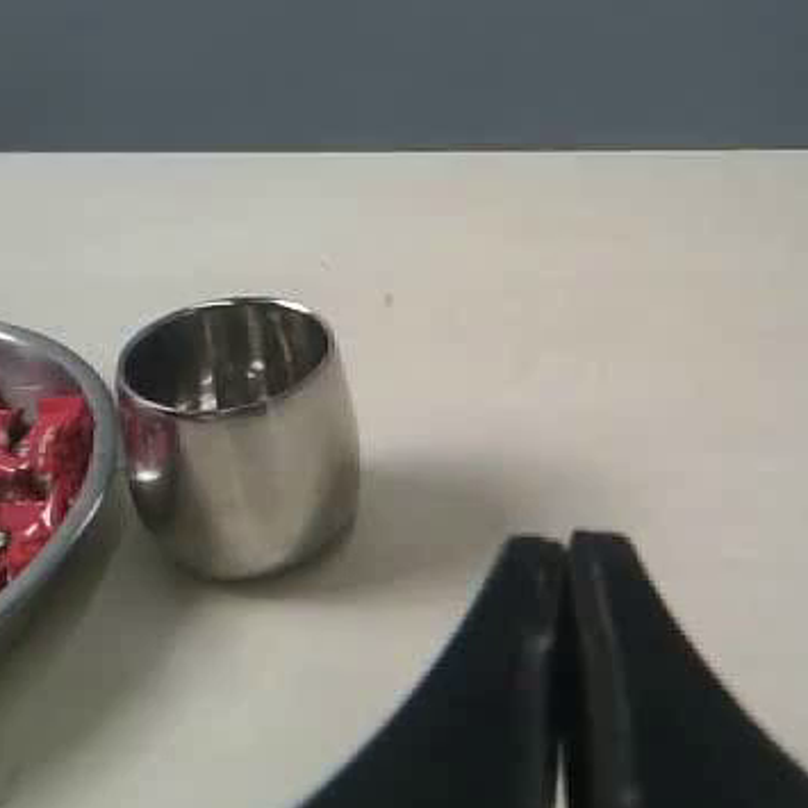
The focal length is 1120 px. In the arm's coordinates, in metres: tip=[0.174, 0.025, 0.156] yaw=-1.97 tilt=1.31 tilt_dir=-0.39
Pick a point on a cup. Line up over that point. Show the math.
Cup: pixel (242, 435)
Where the gripper would land: below the picture
Offset right in the picture: about -0.098 m
Offset up in the picture: about 0.173 m
Picture right, in the arm's axes = (cos(yaw), sin(yaw)) = (cos(-1.97), sin(-1.97)) = (-0.389, -0.921)
Picture up, in the arm's axes = (-sin(yaw), cos(yaw)) = (0.921, -0.389)
Move = offset right * picture right + offset up * picture up = -0.098 * (-0.389, -0.921) + 0.173 * (0.921, -0.389) = (0.197, 0.023) m
Goal = tip + move = (0.174, 0.025) + (0.197, 0.023) = (0.371, 0.048) m
Distance to move = sqrt(0.197^2 + 0.023^2) = 0.198 m
Lined up already (within 0.02 m)? 0.198 >= 0.02, so no
